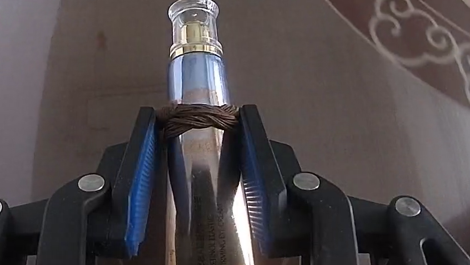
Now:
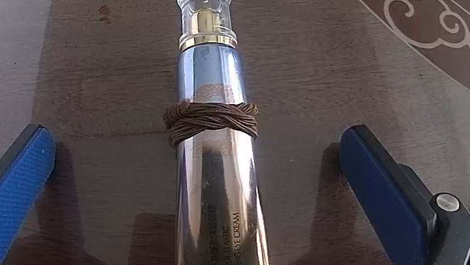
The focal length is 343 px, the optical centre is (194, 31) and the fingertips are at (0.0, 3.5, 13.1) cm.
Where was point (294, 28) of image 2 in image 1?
[283, 49]
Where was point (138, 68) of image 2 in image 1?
[136, 89]
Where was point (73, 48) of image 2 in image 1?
[75, 73]
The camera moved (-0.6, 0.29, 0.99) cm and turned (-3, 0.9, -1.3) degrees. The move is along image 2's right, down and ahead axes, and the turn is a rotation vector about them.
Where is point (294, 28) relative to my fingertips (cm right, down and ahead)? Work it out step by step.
Same point in image 1: (283, 49)
Lens distortion: too large to triangulate
Depth by eye ≈ 14.6 cm
Right of the camera = (x - centre x) · depth / focal length = (294 - 194) · 14.6 / 343 = 4.3 cm
Down from the camera = (y - centre y) · depth / focal length = (28 - 31) · 14.6 / 343 = -0.1 cm
From the fingertips = (right, down, depth) - fingertips = (4.3, -0.1, 14.6) - (0.0, 3.5, 13.1) = (4.3, -3.6, 1.5) cm
Between the fingers? no
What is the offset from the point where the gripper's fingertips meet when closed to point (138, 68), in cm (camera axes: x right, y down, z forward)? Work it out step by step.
Same point in image 1: (136, 89)
Lens distortion: small
Without the rotation = (136, 89) rotated by (3, -0.9, 1.3) degrees = (130, 69)
Disparity in x = 130 - 138 = -8 px, too small to triangulate
Depth by eye ≈ 13.6 cm
Right of the camera = (x - centre x) · depth / focal length = (138 - 194) · 13.6 / 343 = -2.2 cm
Down from the camera = (y - centre y) · depth / focal length = (68 - 31) · 13.6 / 343 = 1.5 cm
From the fingertips = (right, down, depth) - fingertips = (-2.2, 1.5, 13.6) - (0.0, 3.5, 13.1) = (-2.2, -2.0, 0.5) cm
Between the fingers? maybe
